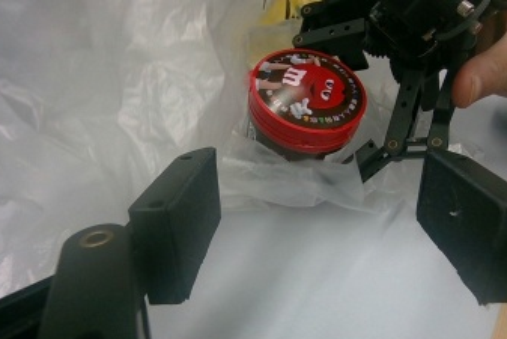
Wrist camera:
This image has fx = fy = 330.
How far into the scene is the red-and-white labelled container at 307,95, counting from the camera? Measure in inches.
Depth: 6.8 in.
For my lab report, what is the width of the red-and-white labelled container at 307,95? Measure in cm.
I'd say 6.4 cm.
